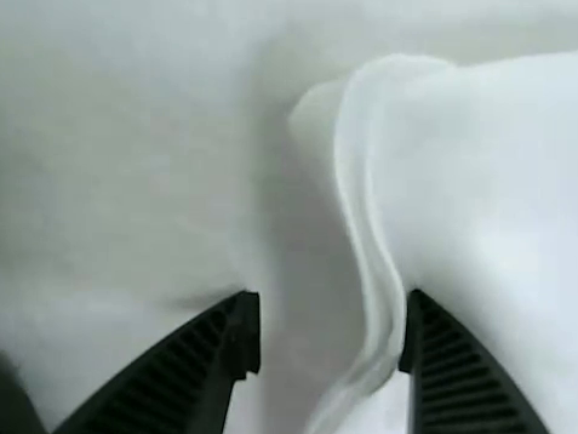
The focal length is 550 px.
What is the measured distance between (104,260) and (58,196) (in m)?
0.019

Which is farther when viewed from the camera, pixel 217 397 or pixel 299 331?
pixel 299 331

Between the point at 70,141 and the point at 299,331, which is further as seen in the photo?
the point at 299,331

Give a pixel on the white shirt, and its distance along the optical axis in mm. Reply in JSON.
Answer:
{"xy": [530, 184], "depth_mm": 119}

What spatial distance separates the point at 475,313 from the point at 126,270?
0.275 feet

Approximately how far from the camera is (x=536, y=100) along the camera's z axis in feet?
0.375

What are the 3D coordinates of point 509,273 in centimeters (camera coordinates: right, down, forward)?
(5.0, 1.3, 12.3)

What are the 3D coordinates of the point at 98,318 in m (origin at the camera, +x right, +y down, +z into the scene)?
(-0.049, 0.026, 0.140)

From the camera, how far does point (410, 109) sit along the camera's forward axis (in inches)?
4.51

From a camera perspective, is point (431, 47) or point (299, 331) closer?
point (431, 47)

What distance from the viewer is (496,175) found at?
0.386 feet

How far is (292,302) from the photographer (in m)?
0.139

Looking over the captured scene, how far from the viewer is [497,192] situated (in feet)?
0.389

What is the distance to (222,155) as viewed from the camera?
0.401 ft

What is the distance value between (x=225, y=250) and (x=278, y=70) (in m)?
0.045

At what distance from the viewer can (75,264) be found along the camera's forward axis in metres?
0.133

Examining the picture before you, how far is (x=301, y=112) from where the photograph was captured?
0.384ft

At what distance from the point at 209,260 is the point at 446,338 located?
0.059 meters
